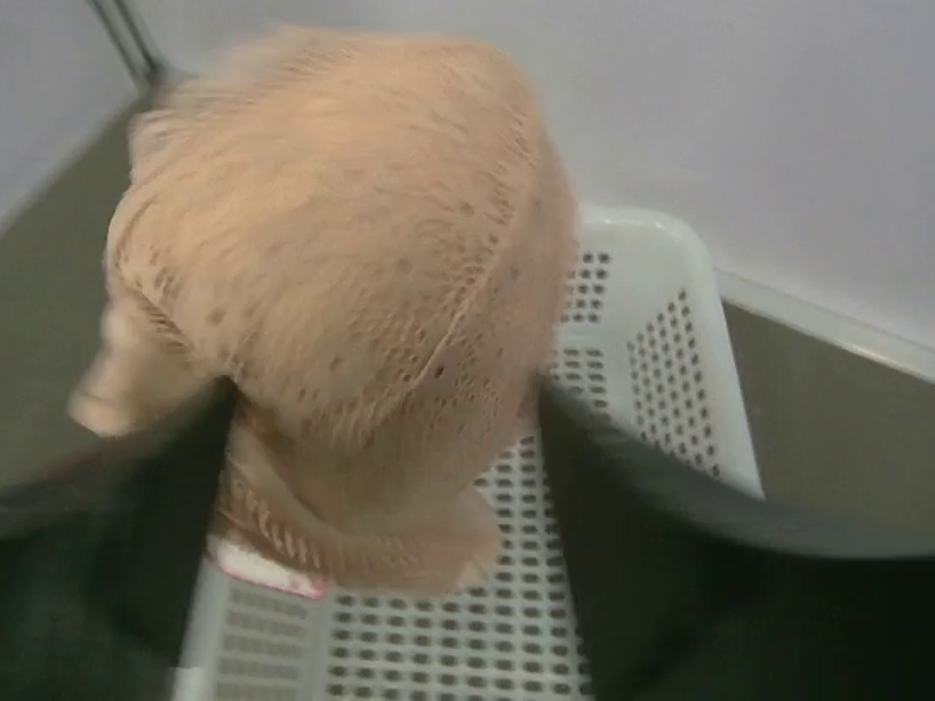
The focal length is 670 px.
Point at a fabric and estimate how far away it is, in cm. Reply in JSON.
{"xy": [341, 235], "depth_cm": 13.0}
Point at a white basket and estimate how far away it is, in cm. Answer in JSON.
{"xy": [643, 336], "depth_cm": 43.3}
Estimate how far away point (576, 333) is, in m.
0.469
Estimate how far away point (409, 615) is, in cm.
39.0
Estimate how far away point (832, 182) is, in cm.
40.5
